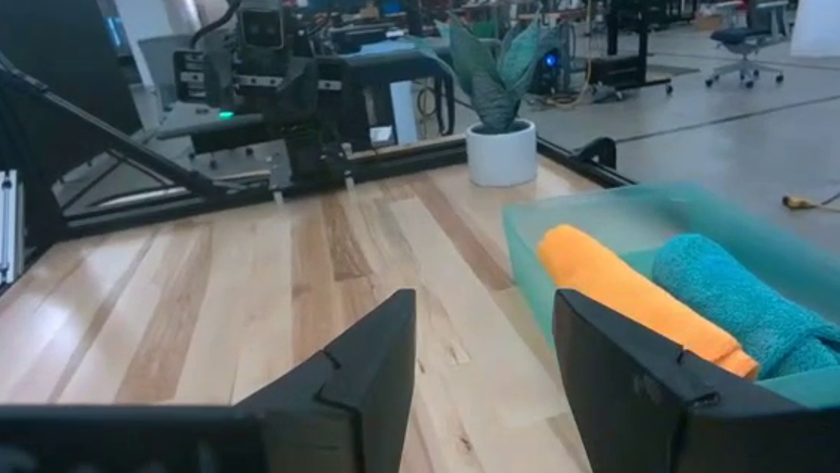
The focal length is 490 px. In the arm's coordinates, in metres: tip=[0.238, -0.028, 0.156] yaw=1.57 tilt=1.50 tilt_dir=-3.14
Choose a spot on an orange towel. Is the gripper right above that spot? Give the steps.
Orange towel: at (584, 266)
Where the gripper would land: below the picture
Offset right in the picture ≈ 0.097 m
Offset up in the picture ≈ 0.250 m
Picture right, in the arm's axes = (cos(yaw), sin(yaw)) = (cos(1.57), sin(1.57)) = (0.001, 1.000)
Picture up, in the arm's axes = (-sin(yaw), cos(yaw)) = (-1.000, 0.001)
Move = offset right * picture right + offset up * picture up = 0.097 * (0.001, 1.000) + 0.250 * (-1.000, 0.001) = (-0.250, 0.097) m
Target = tip + move = (0.238, -0.028) + (-0.250, 0.097) = (-0.012, 0.069) m
Distance to move = sqrt((-0.250)^2 + 0.097^2) = 0.268 m
Lined up (within 0.02 m)? 0.268 >= 0.02, so no
